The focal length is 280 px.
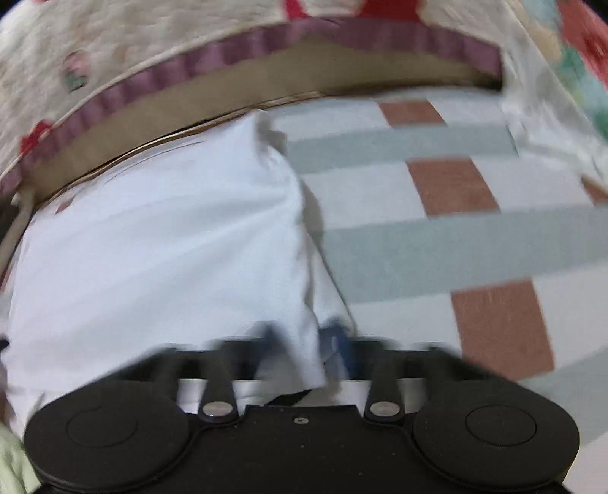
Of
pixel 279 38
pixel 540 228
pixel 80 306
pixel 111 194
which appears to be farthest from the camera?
pixel 111 194

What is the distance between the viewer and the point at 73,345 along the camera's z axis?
0.208 meters

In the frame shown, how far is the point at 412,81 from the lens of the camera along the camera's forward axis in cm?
32.7

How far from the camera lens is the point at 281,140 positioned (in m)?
0.309

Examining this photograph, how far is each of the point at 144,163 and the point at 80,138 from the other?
21.0cm

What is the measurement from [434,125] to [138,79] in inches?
16.51

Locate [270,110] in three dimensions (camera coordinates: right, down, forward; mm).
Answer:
(-43, -220, 363)

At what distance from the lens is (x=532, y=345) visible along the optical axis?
0.437ft

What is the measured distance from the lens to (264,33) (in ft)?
0.899

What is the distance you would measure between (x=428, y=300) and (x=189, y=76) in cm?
41.4

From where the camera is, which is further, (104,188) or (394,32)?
(104,188)

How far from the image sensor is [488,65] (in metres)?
0.261

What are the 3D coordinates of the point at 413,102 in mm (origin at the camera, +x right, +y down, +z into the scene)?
(147, -209, 303)

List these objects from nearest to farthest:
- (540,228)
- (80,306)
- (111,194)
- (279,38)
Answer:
1. (540,228)
2. (80,306)
3. (279,38)
4. (111,194)

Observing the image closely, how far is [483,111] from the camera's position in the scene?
0.888ft

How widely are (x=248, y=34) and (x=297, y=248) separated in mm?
315

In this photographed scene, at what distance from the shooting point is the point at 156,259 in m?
0.233

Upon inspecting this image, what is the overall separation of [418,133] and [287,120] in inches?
6.51

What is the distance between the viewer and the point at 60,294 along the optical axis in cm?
25.8

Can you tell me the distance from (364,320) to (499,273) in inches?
4.20

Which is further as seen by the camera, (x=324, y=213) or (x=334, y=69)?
(x=334, y=69)

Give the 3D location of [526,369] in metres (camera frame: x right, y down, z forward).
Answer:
(0.145, 0.069, 0.127)

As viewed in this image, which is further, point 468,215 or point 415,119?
point 415,119
